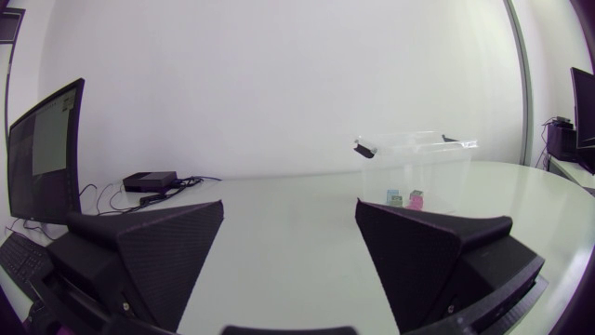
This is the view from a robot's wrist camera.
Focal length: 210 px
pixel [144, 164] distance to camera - 0.85 m
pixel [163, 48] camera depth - 0.73 m
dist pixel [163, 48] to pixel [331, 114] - 0.78 m
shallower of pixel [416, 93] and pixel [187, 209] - Pixel [187, 209]
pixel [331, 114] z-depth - 0.77 m
